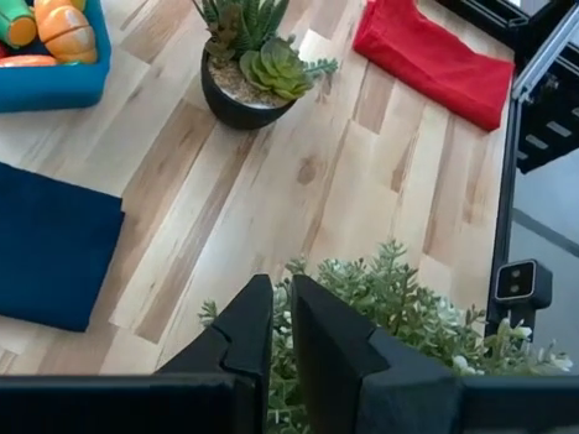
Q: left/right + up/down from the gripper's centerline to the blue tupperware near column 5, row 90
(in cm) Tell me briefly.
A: Shift it 21.1 cm left and 4.9 cm up.
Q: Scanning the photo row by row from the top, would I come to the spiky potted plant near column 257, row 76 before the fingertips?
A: Yes.
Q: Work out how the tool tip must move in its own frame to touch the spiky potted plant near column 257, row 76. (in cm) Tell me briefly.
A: 0.5 cm left, 6.0 cm up and 29.6 cm forward, gripper frame.
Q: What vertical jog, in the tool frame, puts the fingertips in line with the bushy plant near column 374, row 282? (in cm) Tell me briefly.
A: It's 4.9 cm down in the gripper's frame.
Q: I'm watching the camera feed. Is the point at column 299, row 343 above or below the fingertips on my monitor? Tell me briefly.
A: In the 2D image, the point at column 299, row 343 is below the fingertips.
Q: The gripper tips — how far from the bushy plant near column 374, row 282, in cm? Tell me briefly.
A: 12.6 cm in a straight line.
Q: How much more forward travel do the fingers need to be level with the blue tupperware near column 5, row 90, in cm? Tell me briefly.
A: Roughly 24.3 cm.
